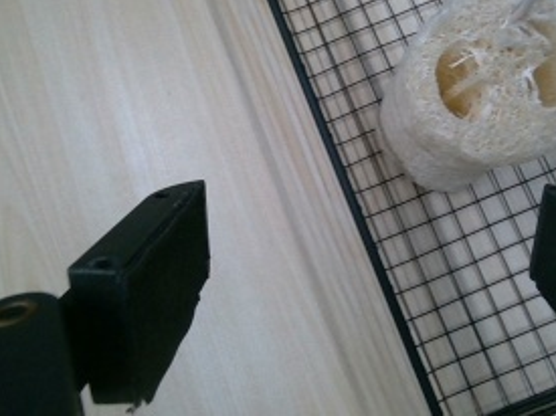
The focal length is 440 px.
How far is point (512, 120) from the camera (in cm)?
14.3
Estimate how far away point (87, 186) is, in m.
0.234
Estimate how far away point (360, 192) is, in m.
0.221
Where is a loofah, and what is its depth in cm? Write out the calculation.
Pixel: (490, 83)
Opposite edges: (441, 9), (535, 158)
Span in pixels = √((535 − 441)² + (158 − 9)²) = 176 px
Actual span ≈ 5.8 cm
Distance = focal length × actual span ÷ span in pixels = 440 × 5.8 ÷ 176 = 14.5 cm
